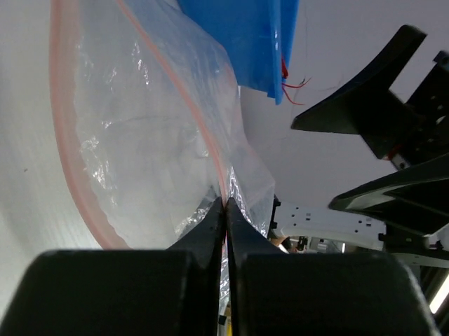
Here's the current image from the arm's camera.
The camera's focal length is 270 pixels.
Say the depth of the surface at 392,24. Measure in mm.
620 mm

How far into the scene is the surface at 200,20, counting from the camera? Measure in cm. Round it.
35 cm

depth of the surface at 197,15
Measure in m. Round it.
0.35 m

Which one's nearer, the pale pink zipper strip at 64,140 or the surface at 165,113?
the pale pink zipper strip at 64,140

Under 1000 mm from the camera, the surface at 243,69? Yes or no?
yes

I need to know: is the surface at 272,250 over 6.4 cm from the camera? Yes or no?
yes

